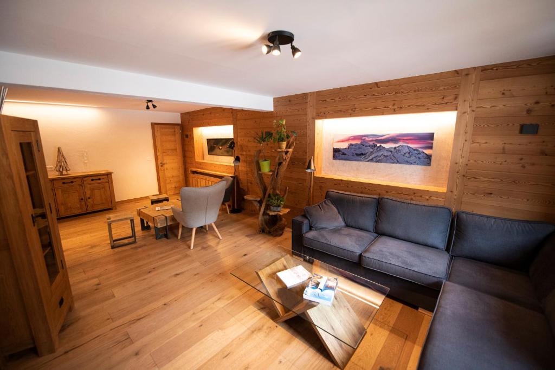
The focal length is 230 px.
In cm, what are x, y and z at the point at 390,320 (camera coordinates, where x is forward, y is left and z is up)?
(203, -101, -121)

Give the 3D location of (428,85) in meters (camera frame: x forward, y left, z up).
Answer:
(2.60, -1.73, 1.14)

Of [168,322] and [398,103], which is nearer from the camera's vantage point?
[168,322]

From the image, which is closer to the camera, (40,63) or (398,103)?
(40,63)

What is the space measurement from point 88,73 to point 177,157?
4.49m

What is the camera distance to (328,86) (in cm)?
323

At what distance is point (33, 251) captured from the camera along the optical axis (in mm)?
1625

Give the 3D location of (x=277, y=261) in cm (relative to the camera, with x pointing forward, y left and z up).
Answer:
(235, 0, -80)

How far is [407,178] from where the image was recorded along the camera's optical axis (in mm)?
2998

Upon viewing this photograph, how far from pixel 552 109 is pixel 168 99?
13.0 ft

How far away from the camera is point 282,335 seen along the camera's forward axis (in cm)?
190

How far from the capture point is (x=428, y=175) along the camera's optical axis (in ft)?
9.32

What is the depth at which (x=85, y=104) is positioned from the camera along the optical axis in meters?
4.68

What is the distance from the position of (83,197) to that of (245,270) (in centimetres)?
448

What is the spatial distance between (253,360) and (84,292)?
2031 millimetres

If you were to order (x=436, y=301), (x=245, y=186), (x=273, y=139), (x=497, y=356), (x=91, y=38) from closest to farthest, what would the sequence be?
1. (x=497, y=356)
2. (x=91, y=38)
3. (x=436, y=301)
4. (x=273, y=139)
5. (x=245, y=186)

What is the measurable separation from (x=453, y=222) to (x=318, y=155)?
201 centimetres

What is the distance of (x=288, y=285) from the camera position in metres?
1.97

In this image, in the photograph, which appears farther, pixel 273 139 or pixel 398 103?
pixel 273 139

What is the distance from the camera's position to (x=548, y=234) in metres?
1.97

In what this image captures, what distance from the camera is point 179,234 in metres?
3.67

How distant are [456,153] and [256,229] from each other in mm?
3028

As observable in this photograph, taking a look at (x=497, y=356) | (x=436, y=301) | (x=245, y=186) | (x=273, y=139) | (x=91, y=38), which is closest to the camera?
(x=497, y=356)
